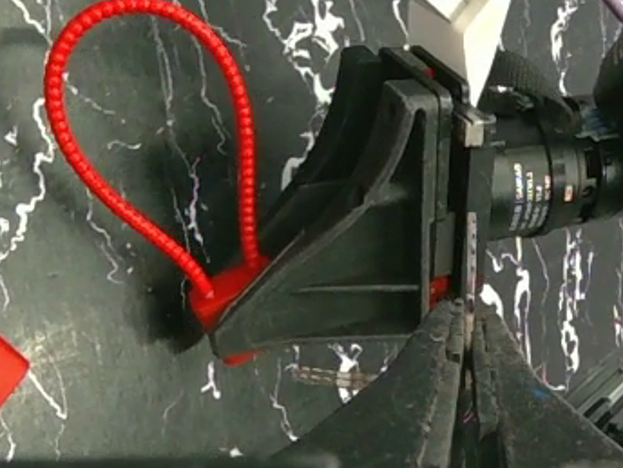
Question: Can you tell how far the surface at (440, 182) is from the camera (millimetres)?
Answer: 275

Question: Can you tell how far the surface at (172, 173) is from the camera (millimetres)?
Answer: 325

Question: Can you tell how far the surface at (587, 31) is from the camera (millimetres)?
Answer: 596

Question: Can you tell how far the surface at (212, 418) is from the camera (millimetres)?
Answer: 340

Question: Can you tell how far the surface at (424, 109) is from the camera (millimetres)?
Answer: 262

